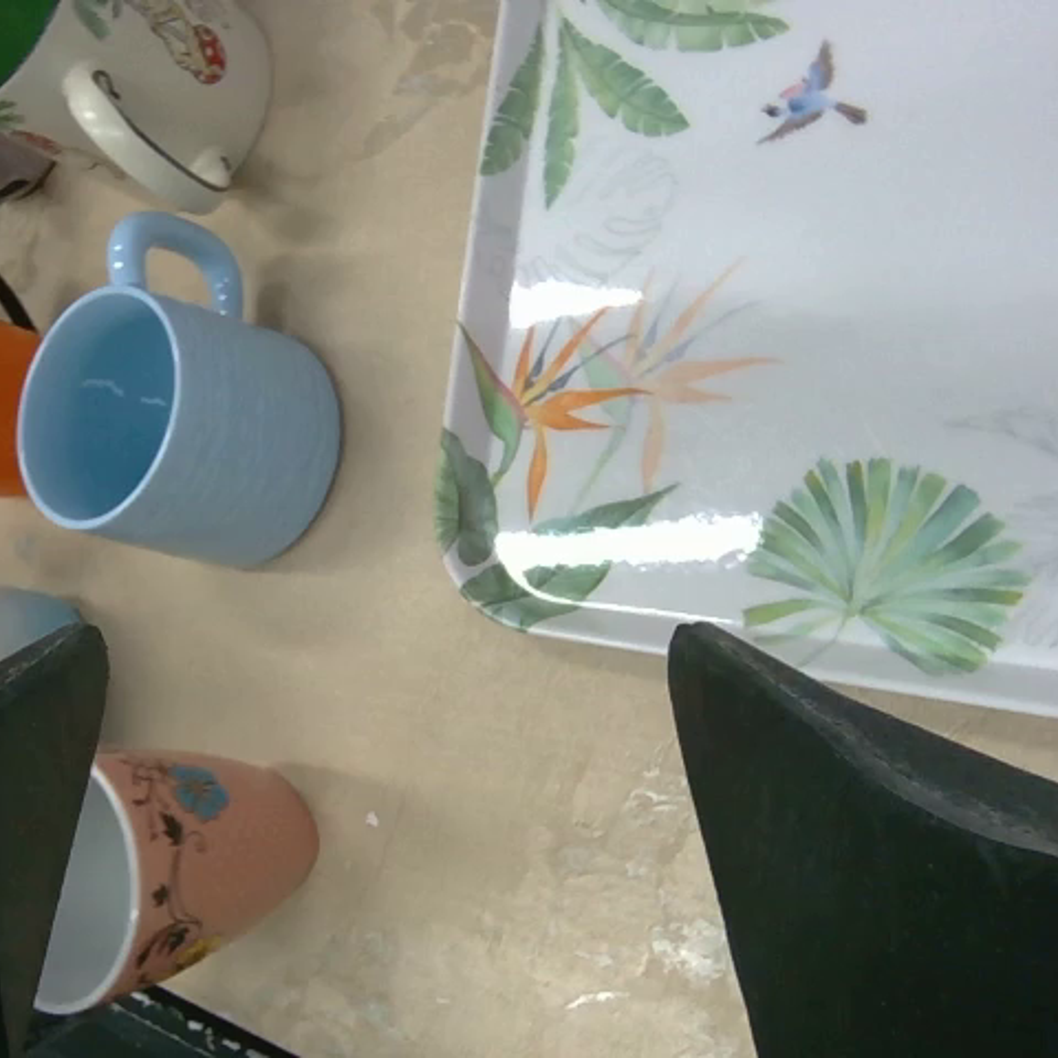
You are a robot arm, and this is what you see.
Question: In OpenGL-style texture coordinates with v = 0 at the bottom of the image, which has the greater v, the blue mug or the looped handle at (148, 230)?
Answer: the looped handle

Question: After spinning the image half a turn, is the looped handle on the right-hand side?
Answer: yes

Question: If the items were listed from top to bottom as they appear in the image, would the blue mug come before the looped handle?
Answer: no

